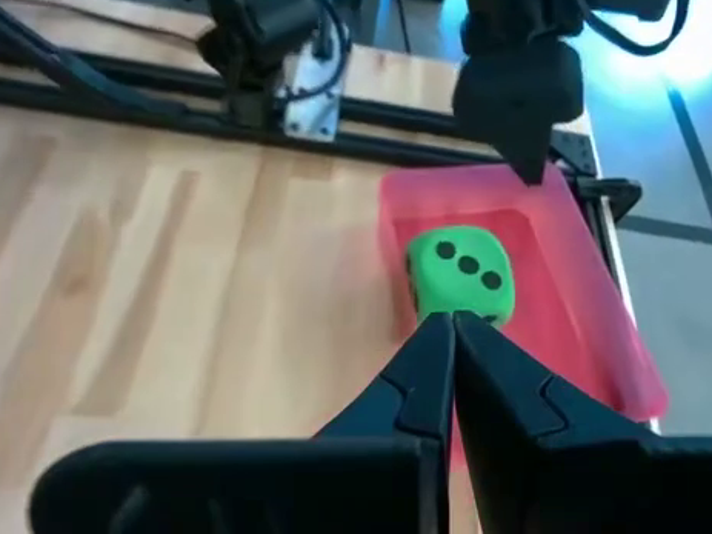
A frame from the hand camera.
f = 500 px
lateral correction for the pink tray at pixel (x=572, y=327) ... right
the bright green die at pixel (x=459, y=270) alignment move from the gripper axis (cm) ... 3 right, 10 down
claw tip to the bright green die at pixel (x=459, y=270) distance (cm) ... 29
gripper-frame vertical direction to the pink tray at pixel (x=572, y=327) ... down
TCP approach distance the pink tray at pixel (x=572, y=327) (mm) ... 334
